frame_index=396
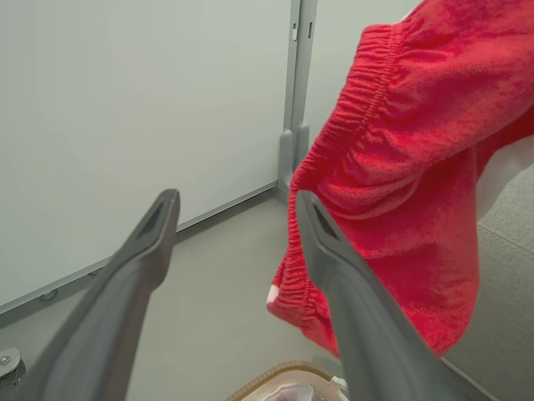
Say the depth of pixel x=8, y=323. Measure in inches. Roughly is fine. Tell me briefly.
Pixel x=8, y=323 is at a depth of 22 inches.
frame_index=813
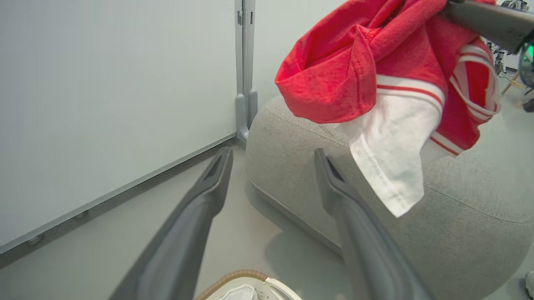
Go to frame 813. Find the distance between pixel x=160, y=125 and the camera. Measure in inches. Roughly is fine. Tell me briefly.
The photo places pixel x=160, y=125 at a depth of 23 inches.
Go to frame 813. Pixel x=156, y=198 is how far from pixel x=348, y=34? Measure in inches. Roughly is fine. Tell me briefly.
The straight-line distance between pixel x=348, y=34 and pixel x=156, y=198 is 26 inches.
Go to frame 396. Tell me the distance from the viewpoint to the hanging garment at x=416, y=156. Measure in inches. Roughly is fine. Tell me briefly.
The hanging garment at x=416, y=156 sits 5 inches from the camera.
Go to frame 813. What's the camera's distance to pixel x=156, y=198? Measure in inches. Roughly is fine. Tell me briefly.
From the lens, pixel x=156, y=198 is about 25 inches away.
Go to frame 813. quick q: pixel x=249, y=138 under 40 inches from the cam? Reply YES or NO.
YES.
